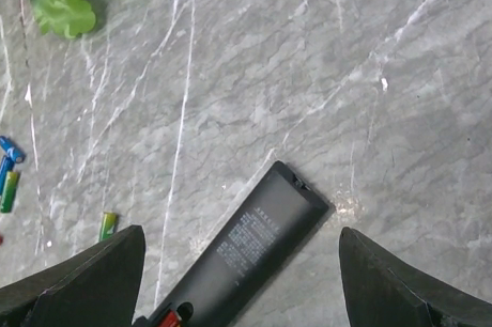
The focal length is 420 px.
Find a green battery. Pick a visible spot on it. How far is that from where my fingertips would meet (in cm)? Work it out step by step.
Where the fingertips would meet: at (239, 236), depth ≈ 14.9 cm
Green battery: at (13, 176), depth ≈ 42.8 cm
Forward = object depth - fingertip depth = 42.8 - 14.9 = 27.9 cm
Right of the fingertips ≈ -24.3 cm
Down from the fingertips ≈ -2.6 cm
Total distance = sqrt(forward^2 + right^2 + down^2) = sqrt(27.9^2 + (-24.3)^2 + (-2.6)^2) = 37.1 cm
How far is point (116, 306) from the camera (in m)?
0.119
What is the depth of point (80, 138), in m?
0.391
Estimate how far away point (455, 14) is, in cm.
24.2
